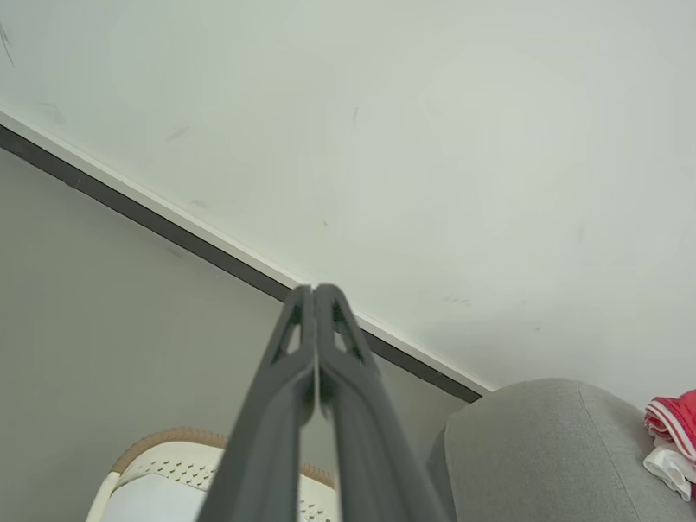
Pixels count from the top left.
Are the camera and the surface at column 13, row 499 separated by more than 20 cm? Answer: yes
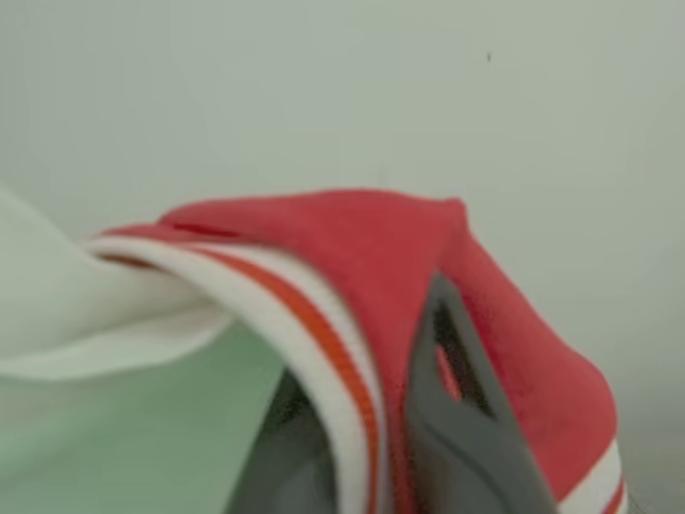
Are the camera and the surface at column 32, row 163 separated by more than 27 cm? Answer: yes
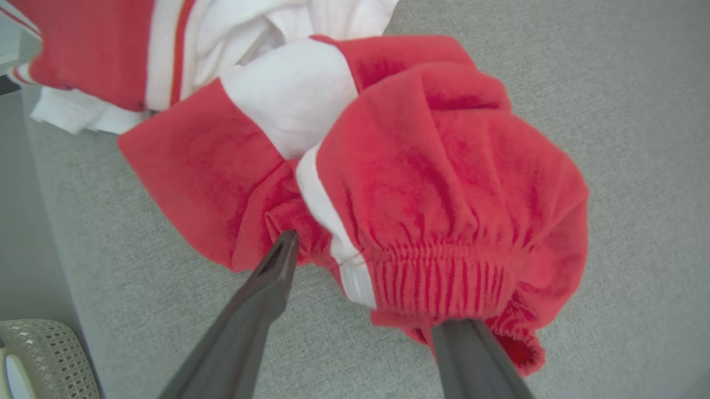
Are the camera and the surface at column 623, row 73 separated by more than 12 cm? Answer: yes
